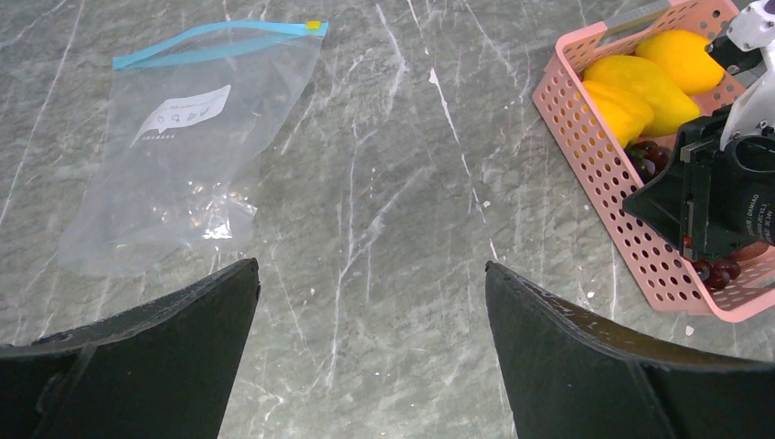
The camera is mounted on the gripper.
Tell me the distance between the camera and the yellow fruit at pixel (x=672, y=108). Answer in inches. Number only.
15.8

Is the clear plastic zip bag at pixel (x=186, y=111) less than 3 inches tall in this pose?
no

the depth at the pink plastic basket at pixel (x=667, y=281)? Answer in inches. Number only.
14.4

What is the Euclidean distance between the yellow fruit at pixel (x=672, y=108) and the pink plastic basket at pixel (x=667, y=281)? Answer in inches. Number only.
7.0

